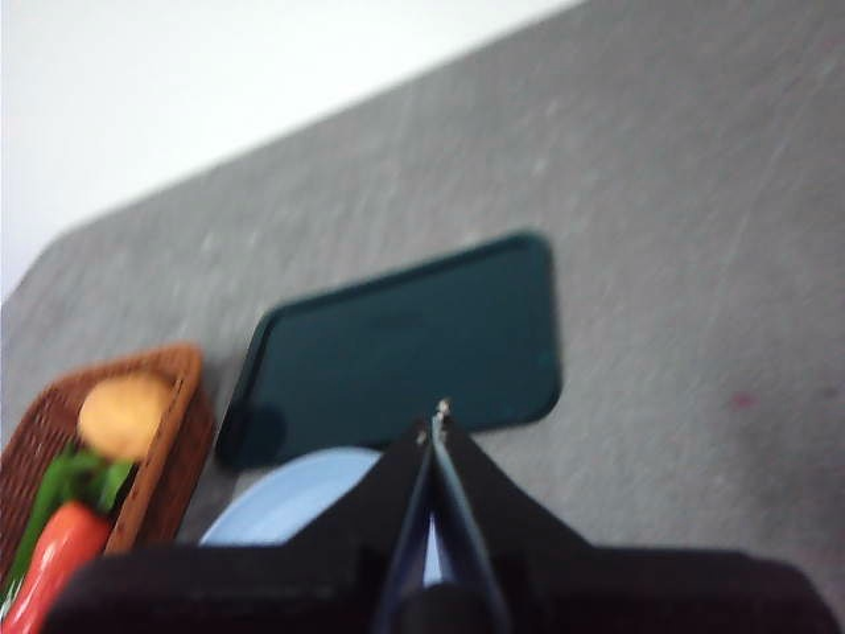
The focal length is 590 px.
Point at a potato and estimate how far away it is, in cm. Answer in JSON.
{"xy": [123, 416], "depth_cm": 42.6}
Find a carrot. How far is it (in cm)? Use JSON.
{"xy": [52, 567], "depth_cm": 38.9}
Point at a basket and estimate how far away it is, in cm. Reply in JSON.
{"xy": [169, 465], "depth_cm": 40.9}
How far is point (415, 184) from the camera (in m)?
0.571
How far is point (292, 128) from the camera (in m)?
0.801
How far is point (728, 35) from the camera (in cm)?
49.3
